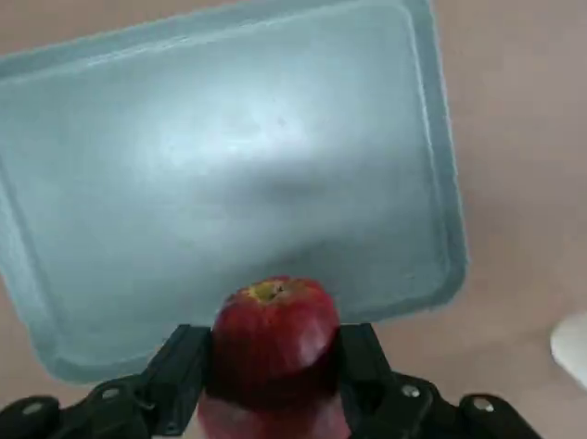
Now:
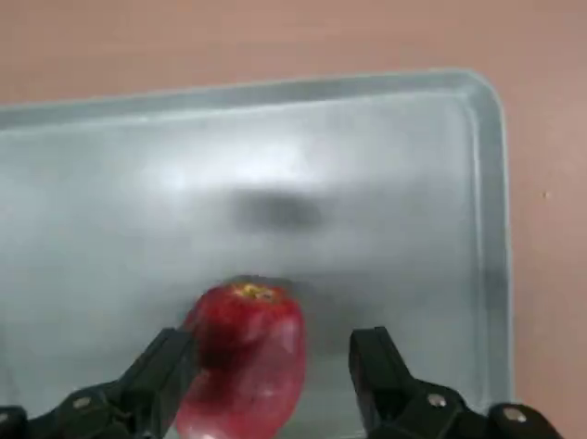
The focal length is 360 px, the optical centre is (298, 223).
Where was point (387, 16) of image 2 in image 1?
out of view
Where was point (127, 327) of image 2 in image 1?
[138, 237]
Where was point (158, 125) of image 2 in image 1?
[135, 59]
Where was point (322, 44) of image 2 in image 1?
out of view
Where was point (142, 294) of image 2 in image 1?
[145, 208]
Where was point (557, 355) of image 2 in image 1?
[506, 221]
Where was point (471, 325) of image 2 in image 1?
[428, 203]
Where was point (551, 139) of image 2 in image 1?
[481, 27]
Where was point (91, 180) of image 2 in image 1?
[87, 115]
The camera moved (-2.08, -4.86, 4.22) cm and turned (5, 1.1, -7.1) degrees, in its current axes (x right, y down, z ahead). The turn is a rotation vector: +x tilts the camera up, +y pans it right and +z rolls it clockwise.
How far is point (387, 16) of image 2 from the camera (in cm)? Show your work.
Same point in image 1: out of view, so can't triangulate
Depth: about 22.1 cm
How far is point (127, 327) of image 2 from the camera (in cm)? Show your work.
Same point in image 1: (138, 237)
Lens distortion: small
With the camera's turn undone = (138, 237) rotated by (-5, -1.1, 7.1) degrees = (126, 248)
Disparity in y = 248 - 327 = -79 px
Pixels from centre = 248 - 223 = 25 px
Depth = (focal length * move down - pixels from centre * move ahead) / disparity = (360 * (-4.86) - 25 * 4.22) / (-79) = (-1749.6 - 105.5) / (-79) = -1855.1 / (-79) = 23.5 cm
